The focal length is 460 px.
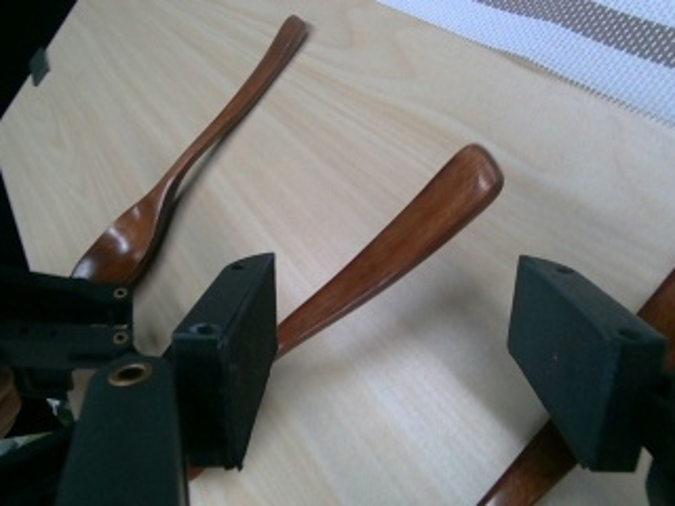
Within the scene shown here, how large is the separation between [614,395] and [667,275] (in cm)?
6.9

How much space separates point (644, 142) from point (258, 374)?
0.124 meters

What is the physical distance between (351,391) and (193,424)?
0.093 m

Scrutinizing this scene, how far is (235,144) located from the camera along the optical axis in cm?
23.4

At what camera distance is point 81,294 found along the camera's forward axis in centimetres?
19.2

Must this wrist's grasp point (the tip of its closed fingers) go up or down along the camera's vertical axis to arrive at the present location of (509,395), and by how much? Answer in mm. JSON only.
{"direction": "down", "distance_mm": 34}

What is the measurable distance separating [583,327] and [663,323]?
54 mm

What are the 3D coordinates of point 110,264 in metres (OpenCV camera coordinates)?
(-0.116, 0.006, 0.238)

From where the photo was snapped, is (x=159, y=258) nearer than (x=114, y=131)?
Yes

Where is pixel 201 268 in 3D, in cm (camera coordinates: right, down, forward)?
(-6.5, 0.8, 22.1)

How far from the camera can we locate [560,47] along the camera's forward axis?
15.1 cm

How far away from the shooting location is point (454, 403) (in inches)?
5.44

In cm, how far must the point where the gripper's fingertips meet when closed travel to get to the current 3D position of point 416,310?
4.6

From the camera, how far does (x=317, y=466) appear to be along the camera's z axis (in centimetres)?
15.7

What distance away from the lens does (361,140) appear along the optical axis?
0.618 feet

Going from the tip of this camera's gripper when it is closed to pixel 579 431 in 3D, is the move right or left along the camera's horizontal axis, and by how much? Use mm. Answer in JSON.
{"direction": "right", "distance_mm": 28}

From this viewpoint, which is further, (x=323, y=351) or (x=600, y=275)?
(x=323, y=351)

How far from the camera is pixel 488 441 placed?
0.130m

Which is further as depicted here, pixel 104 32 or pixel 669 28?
pixel 104 32

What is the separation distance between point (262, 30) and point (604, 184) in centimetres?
19.6

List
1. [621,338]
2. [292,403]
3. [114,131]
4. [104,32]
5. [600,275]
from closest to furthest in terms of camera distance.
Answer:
1. [621,338]
2. [600,275]
3. [292,403]
4. [114,131]
5. [104,32]

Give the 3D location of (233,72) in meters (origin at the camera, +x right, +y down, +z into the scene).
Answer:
(-0.057, -0.099, 0.253)

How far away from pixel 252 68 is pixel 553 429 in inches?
8.57

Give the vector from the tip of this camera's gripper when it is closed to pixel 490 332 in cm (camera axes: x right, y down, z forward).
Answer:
(3.5, 1.8, 2.6)

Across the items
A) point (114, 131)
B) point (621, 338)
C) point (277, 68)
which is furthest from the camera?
point (114, 131)

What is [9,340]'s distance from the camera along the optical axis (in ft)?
0.559

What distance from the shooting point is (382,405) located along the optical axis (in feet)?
0.495
